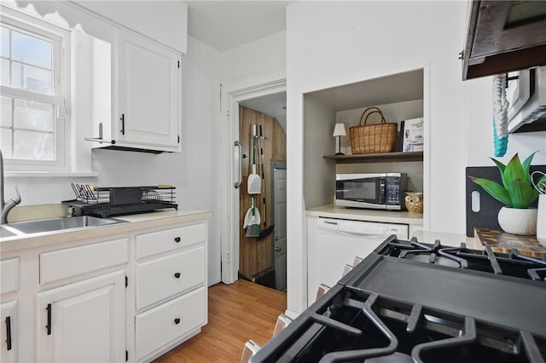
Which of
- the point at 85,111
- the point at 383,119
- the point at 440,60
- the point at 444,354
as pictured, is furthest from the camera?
the point at 383,119

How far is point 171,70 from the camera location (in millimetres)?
2090

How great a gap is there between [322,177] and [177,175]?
1364 millimetres

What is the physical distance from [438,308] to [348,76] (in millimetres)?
1798

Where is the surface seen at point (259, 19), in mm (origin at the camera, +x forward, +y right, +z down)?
(2367, -117, -1441)

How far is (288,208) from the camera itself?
7.16 ft

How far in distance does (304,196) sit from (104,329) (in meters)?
1.49

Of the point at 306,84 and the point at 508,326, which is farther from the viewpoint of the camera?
the point at 306,84

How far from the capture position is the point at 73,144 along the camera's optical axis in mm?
1820

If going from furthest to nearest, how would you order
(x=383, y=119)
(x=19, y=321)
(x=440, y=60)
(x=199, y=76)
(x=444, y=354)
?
(x=199, y=76), (x=383, y=119), (x=440, y=60), (x=19, y=321), (x=444, y=354)

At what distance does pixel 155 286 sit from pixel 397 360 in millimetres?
1582

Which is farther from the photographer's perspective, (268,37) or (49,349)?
(268,37)

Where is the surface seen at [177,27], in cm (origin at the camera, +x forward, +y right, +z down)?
(211, -75, -122)

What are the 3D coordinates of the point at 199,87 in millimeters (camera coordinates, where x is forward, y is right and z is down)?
(2721, -752, -961)

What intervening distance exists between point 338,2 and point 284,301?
2.50m

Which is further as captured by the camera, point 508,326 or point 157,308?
point 157,308

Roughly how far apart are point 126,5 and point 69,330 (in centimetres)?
195

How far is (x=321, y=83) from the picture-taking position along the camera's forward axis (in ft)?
6.66

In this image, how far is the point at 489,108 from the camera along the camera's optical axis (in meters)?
1.37

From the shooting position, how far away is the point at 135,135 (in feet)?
6.10

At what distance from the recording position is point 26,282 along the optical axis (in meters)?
1.11

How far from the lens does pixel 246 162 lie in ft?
10.4

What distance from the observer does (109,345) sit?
1380 millimetres
